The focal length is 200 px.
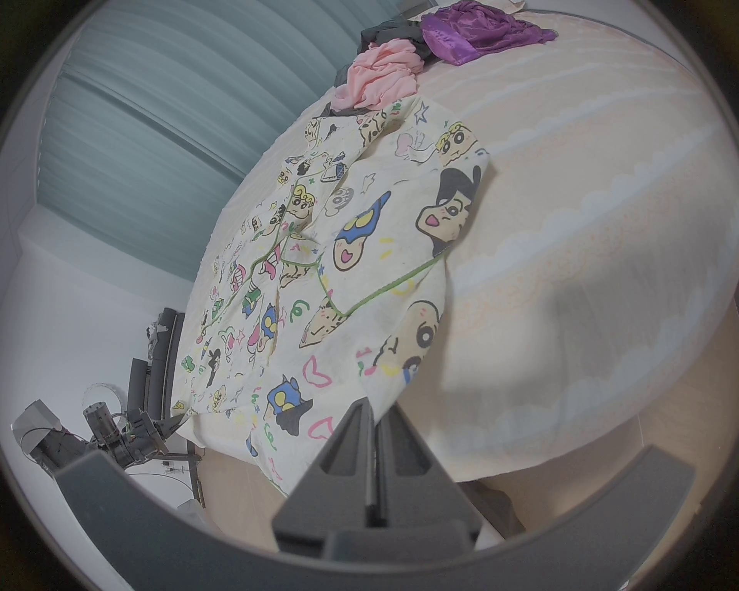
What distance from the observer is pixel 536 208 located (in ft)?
0.275

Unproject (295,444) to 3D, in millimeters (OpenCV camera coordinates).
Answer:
(-49, 99, 109)

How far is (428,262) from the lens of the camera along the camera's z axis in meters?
0.100

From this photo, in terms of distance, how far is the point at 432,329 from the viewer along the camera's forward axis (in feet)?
0.299

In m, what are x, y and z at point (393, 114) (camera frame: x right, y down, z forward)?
(0.025, -0.186, 0.161)

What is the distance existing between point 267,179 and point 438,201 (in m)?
0.621

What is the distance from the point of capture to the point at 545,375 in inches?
2.51

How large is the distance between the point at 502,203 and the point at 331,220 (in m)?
0.153

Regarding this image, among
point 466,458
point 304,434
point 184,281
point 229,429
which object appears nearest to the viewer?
point 466,458

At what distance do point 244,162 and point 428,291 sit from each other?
1743 mm

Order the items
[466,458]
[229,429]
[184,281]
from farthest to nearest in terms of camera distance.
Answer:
[184,281] > [229,429] > [466,458]

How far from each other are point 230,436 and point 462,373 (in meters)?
0.267

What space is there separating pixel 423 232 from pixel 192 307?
946 millimetres

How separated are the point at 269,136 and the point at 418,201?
1607 millimetres

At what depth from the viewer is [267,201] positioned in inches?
13.47

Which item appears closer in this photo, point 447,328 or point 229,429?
point 447,328

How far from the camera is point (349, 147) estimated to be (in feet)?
0.638

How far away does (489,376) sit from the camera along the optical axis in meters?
0.077

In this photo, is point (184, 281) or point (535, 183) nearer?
point (535, 183)

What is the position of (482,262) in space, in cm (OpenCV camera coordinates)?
(6.0, -1.7, 9.5)

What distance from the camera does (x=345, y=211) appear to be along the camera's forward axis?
0.605 ft

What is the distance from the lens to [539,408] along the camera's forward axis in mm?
62

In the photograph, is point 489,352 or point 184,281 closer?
point 489,352
